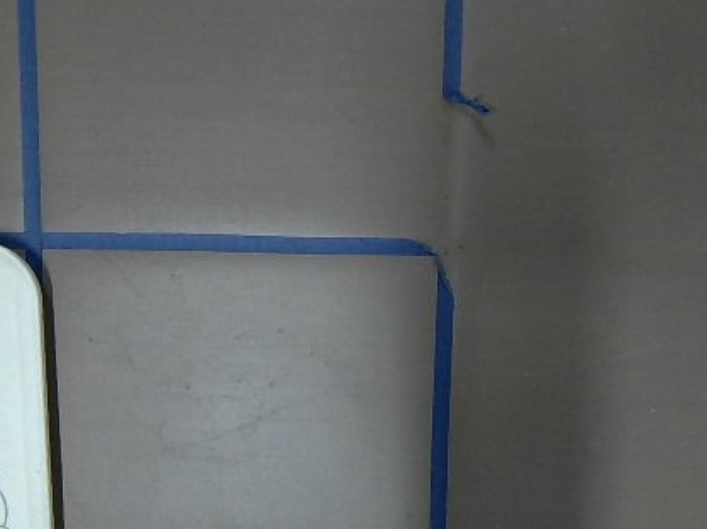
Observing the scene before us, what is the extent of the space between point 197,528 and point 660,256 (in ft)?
1.050

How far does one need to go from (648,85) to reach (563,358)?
0.163 m

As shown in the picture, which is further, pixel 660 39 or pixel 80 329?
pixel 80 329

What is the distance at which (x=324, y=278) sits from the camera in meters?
0.460

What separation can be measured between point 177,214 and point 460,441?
0.214 meters

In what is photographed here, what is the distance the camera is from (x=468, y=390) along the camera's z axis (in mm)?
463

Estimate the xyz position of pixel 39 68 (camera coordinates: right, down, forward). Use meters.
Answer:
(-0.178, -0.111, 0.457)

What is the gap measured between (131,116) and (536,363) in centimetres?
27.5

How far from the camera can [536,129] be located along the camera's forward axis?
0.445 m

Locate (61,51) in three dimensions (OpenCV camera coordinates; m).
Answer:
(-0.165, -0.120, 0.455)

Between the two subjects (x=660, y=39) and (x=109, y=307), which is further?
(x=109, y=307)

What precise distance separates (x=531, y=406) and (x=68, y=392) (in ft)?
0.905

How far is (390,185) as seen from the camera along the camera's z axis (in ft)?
1.485

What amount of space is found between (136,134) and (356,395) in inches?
7.79

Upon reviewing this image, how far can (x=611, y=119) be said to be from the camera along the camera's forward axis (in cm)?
44.2

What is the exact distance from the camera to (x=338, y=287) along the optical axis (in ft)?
1.511

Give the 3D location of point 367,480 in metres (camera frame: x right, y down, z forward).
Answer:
(0.008, 0.130, 0.472)

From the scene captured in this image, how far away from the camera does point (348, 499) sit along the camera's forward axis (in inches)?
18.64

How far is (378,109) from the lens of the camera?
44.8cm

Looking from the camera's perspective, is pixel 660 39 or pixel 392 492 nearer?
pixel 660 39

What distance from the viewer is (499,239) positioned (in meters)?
0.452
